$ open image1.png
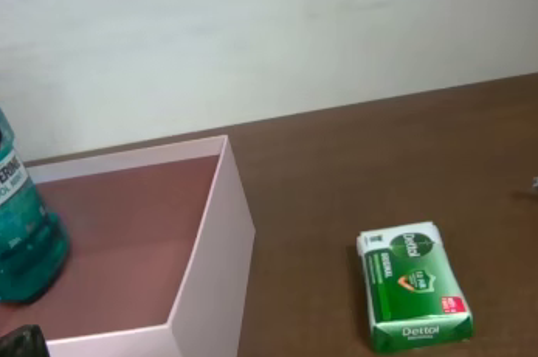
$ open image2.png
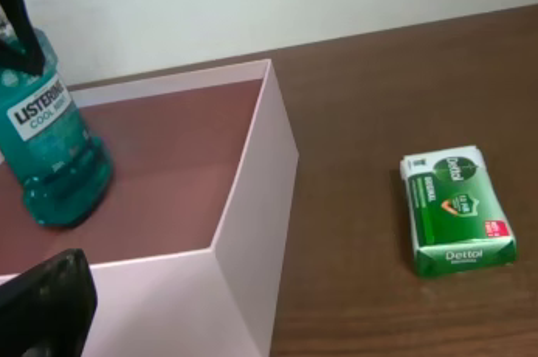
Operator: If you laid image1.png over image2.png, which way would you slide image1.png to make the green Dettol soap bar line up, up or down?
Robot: up
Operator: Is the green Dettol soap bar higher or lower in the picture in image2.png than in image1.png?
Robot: higher
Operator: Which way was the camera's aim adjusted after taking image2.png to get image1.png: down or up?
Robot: up
